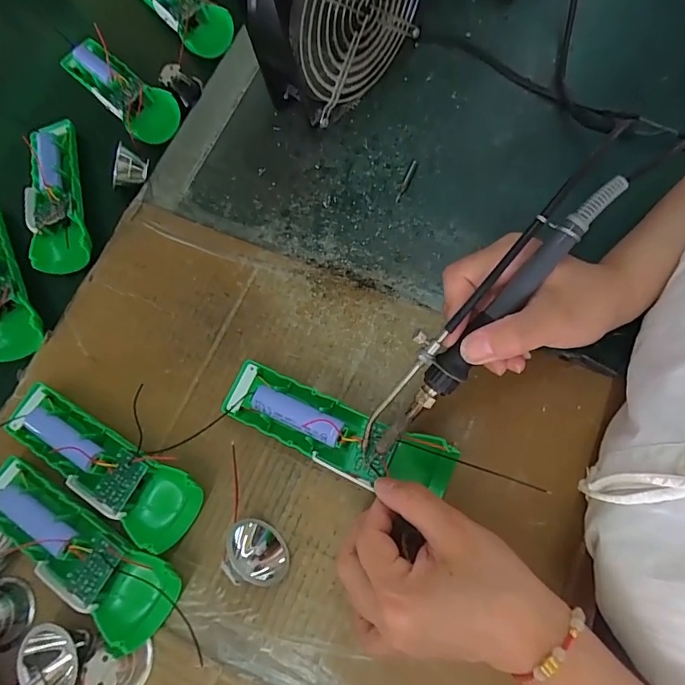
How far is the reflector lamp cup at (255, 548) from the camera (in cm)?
29.2
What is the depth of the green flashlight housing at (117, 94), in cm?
42.4
